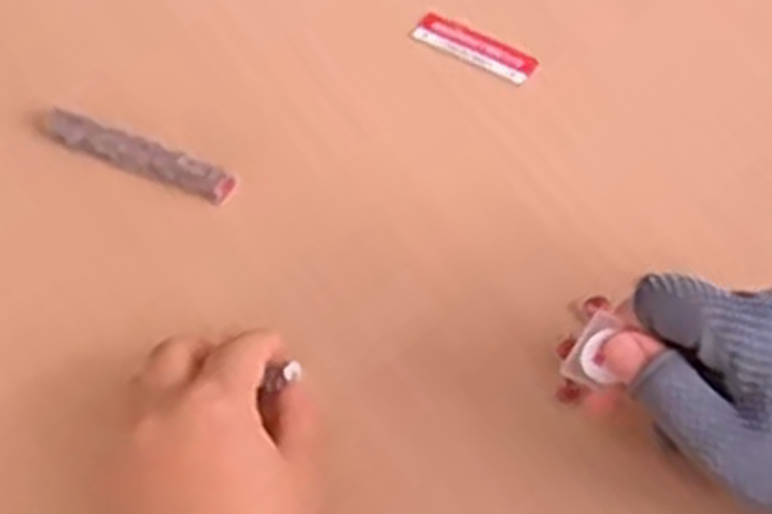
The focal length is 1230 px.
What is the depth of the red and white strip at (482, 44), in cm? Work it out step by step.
Edge pixels: (417, 22), (532, 73)
True span ≈ 6.6 cm
Span in the image = √((532 − 417)² + (73 − 22)²) = 126 px
Depth = focal length × true span ÷ span in the image = 1230 × 6.6 ÷ 126 = 64.4 cm
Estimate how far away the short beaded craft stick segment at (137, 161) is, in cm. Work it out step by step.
Edge pixels: (40, 118), (234, 190)
True span ≈ 10.2 cm
Span in the image = √((234 − 40)² + (190 − 118)²) = 207 px
Depth = focal length × true span ÷ span in the image = 1230 × 10.2 ÷ 207 = 60.6 cm
